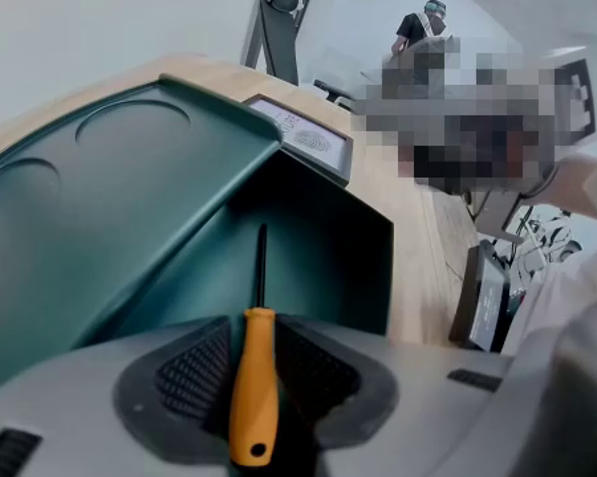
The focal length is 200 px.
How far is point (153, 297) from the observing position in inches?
4.27

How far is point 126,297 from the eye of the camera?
5.6 cm

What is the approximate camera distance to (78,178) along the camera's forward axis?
61 mm

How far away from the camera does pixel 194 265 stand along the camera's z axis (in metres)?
0.132

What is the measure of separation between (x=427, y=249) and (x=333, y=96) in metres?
1.235

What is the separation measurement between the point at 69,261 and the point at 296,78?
1346 mm

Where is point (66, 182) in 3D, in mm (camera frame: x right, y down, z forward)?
(-114, -27, 56)

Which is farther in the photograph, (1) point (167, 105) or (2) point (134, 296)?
(1) point (167, 105)

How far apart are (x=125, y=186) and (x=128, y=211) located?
17 millimetres

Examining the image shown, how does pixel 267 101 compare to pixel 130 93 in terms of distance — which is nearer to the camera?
pixel 130 93

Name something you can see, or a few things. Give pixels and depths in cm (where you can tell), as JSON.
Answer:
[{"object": "open drawer", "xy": [320, 259], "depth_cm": 18.3}, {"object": "screwdriver", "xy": [255, 375]}]

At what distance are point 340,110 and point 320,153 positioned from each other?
11.59 inches

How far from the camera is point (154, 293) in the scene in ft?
0.361

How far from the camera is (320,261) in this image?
0.596 feet

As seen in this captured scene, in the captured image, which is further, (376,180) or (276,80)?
(276,80)

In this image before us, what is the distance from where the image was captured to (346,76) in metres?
2.148

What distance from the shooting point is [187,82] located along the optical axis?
4.97 inches

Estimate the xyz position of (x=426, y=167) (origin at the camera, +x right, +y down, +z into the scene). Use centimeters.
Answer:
(11.2, -5.7, 15.9)
